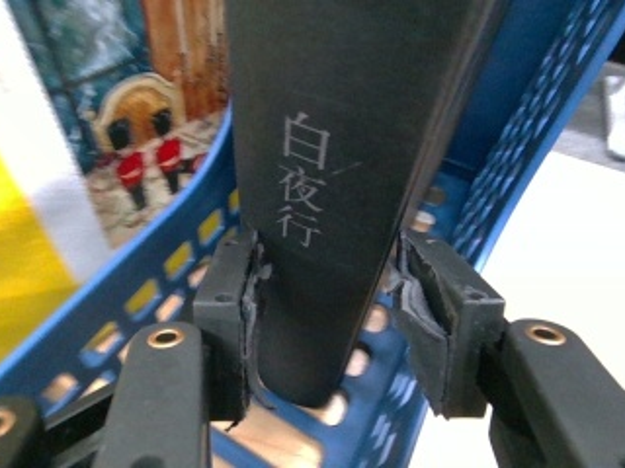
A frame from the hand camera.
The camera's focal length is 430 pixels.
- camera-to-black book at pixel (x=348, y=147) distance (inches): 3.2
- depth of the spot at pixel (x=215, y=162) (inches): 5.4
- distance from camera to the spot at pixel (x=508, y=36) (inches): 7.7
- farther from camera (the spot at pixel (x=459, y=361) vs the spot at pixel (x=94, y=77)): spot at pixel (x=94, y=77)
- the spot at pixel (x=223, y=180) depth from viewpoint (inches): 5.8
- the spot at pixel (x=90, y=330) distance from viewpoint (inches): 4.1
- straight-line distance the spot at pixel (x=459, y=361) to the black book at pixel (x=348, y=147) (inches): 1.7
- d(the spot at pixel (x=90, y=330), the spot at pixel (x=131, y=39)) (inches): 3.3
